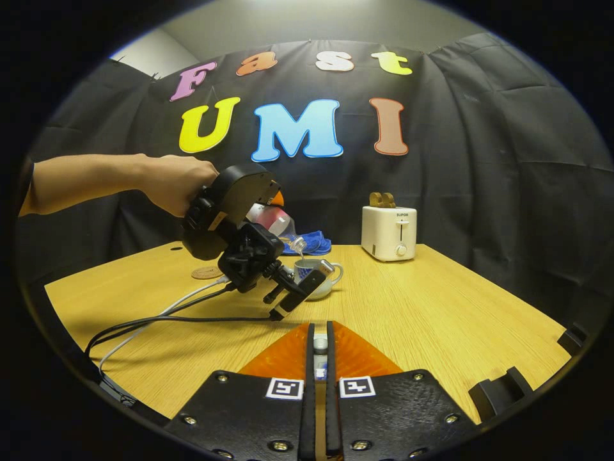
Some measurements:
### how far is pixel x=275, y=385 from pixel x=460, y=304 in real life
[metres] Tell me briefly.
Close to 0.355 metres.

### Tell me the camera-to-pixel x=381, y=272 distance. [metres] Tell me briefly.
Depth: 0.466 metres.

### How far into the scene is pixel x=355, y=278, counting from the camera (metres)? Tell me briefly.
Pixel x=355, y=278 sits about 0.437 metres away.

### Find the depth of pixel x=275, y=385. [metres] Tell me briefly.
Somewhere near 0.062 metres.

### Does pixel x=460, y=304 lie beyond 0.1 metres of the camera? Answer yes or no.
Yes

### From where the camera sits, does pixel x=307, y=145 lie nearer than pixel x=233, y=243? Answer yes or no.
No

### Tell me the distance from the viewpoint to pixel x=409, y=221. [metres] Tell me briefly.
That's 0.504 metres.

